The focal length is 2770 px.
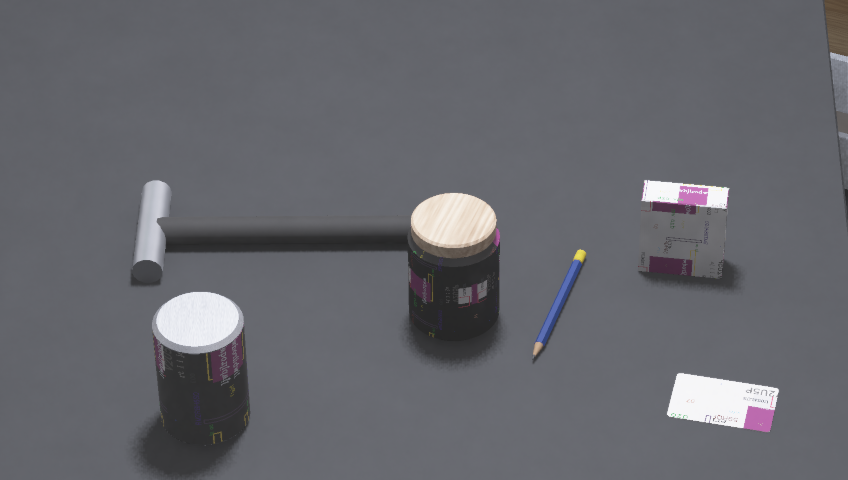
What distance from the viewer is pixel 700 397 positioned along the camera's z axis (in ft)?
7.589

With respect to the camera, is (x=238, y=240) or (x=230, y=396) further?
(x=238, y=240)

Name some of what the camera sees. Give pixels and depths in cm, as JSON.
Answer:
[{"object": "jar", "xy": [453, 267], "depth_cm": 230.9}, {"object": "can", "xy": [201, 368], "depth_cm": 221.6}]

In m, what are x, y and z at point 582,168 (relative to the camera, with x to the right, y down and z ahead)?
(0.146, -0.066, 2.549)

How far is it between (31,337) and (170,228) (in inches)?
6.47

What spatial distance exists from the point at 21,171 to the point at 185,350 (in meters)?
0.421

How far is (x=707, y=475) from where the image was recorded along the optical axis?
7.363 feet

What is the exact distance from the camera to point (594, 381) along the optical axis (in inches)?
91.76

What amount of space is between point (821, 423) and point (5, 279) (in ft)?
2.369

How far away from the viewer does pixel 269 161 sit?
2.562 m

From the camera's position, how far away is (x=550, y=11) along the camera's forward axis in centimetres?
273.9

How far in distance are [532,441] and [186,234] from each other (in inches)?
15.27

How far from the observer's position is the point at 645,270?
7.991ft

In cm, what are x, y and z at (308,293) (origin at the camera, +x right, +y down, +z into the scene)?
(-10.1, 4.7, 242.0)

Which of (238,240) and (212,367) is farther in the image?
(238,240)

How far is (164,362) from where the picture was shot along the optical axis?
222.7 centimetres

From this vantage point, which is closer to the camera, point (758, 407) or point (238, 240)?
point (758, 407)

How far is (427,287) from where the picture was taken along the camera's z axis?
233.3 cm
